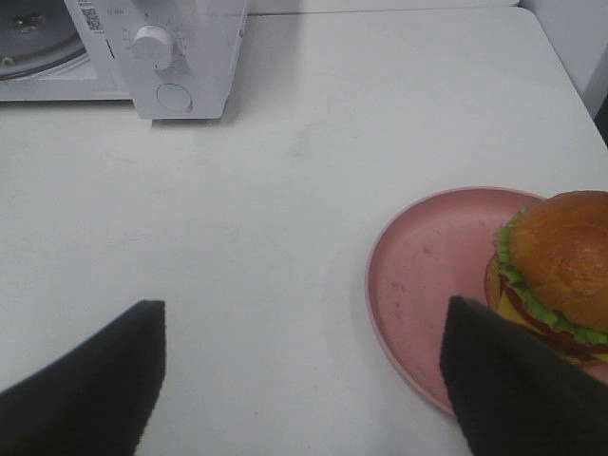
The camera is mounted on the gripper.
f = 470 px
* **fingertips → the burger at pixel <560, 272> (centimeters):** 20.4
